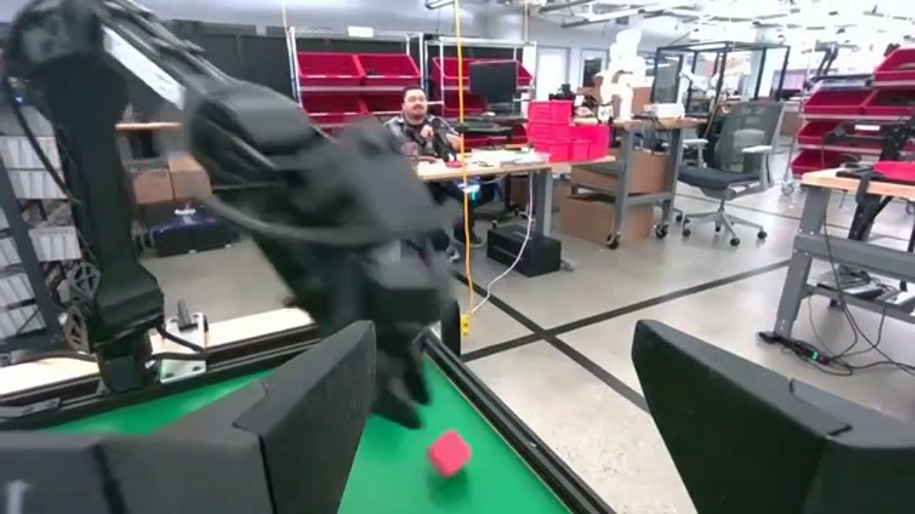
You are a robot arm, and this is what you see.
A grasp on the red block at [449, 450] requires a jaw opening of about 3 centimeters.
